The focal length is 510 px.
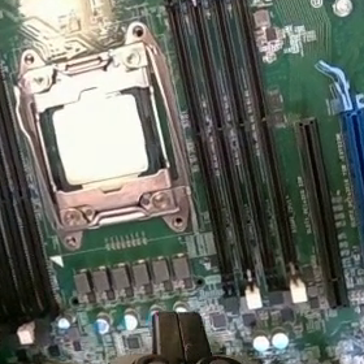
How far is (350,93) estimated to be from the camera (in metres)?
0.229

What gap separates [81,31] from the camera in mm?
248

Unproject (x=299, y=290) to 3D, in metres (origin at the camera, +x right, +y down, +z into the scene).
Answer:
(0.052, 0.049, 0.234)

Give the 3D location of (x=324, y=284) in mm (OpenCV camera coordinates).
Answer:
(66, 48, 246)

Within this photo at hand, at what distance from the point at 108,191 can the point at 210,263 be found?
6.1 cm

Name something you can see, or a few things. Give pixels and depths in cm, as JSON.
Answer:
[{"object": "motherboard", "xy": [267, 95], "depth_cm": 24.3}, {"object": "socket", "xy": [103, 132], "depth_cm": 24.5}]

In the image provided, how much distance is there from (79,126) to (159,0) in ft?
0.231

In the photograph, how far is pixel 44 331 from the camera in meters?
0.254

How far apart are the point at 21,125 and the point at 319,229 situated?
15.1cm

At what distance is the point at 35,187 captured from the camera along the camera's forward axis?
25.9 cm

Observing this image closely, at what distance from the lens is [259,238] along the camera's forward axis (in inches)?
9.68

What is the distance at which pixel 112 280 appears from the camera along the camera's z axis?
0.848ft

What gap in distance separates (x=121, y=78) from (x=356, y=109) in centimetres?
10.7

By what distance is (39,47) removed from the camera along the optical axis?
9.85 inches

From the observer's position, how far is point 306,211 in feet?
0.814
